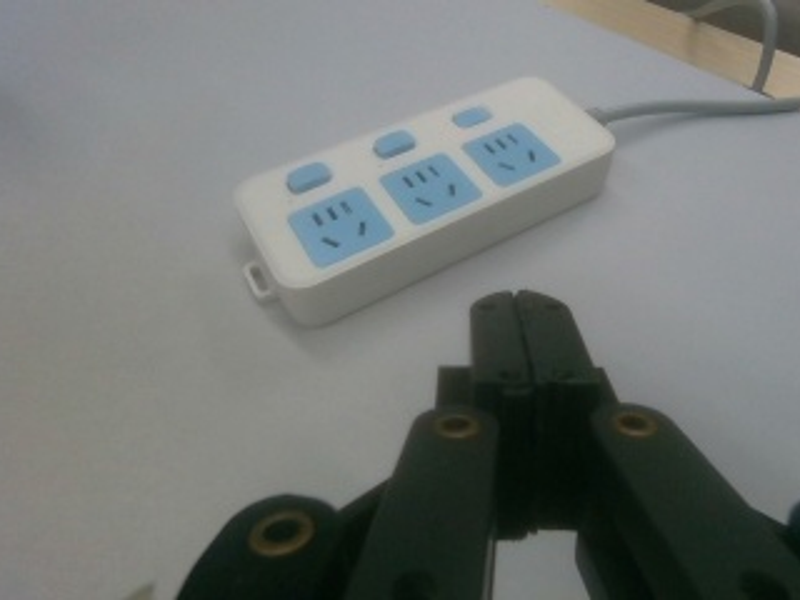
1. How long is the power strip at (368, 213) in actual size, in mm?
177 mm
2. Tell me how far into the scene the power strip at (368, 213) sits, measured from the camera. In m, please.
0.225 m
